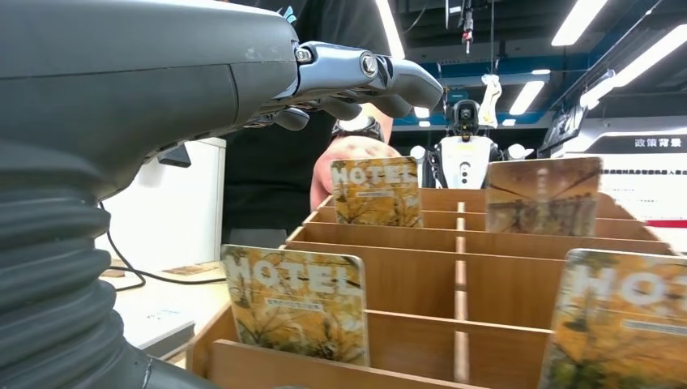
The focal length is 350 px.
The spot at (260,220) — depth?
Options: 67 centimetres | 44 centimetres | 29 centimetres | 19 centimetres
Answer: 67 centimetres
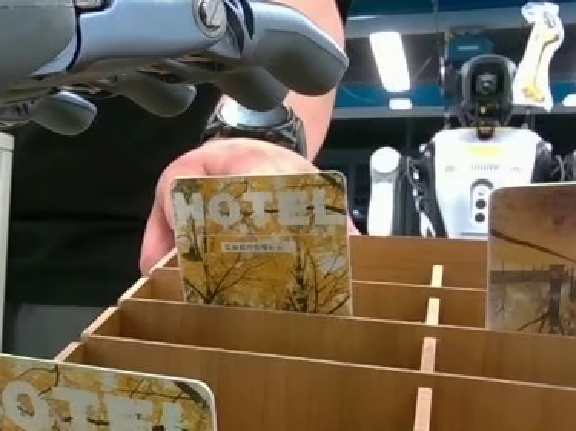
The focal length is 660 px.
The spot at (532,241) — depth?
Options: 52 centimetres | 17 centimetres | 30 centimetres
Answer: 17 centimetres
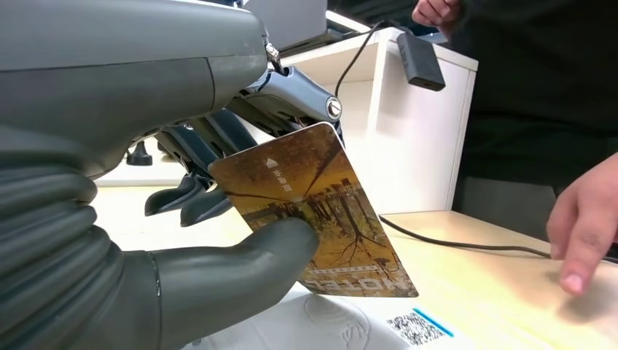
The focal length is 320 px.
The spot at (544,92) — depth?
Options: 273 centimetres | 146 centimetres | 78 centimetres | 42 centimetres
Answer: 42 centimetres
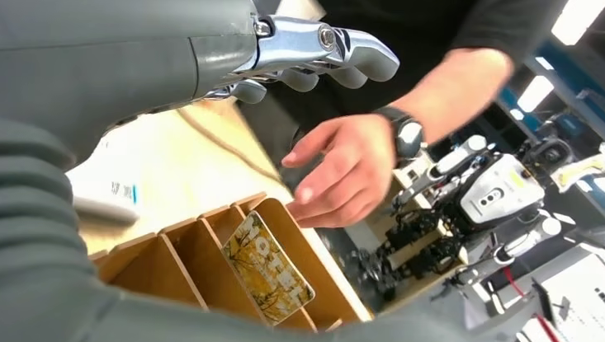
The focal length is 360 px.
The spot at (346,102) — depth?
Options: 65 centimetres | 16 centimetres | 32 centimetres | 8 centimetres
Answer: 65 centimetres
